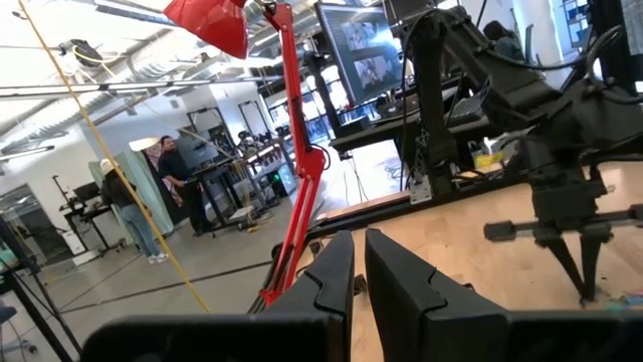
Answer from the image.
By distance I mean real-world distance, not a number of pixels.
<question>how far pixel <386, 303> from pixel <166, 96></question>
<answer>5.91 metres</answer>
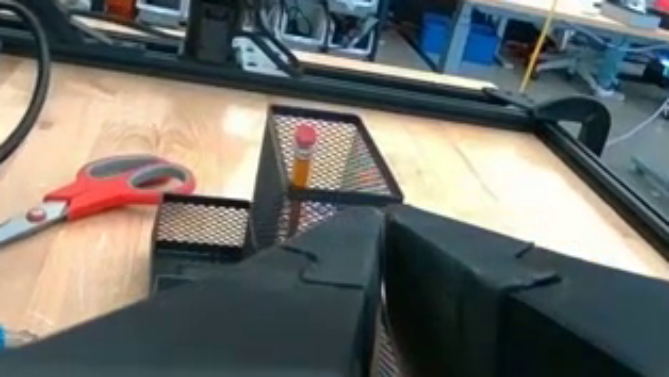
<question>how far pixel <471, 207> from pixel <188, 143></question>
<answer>0.23 metres</answer>
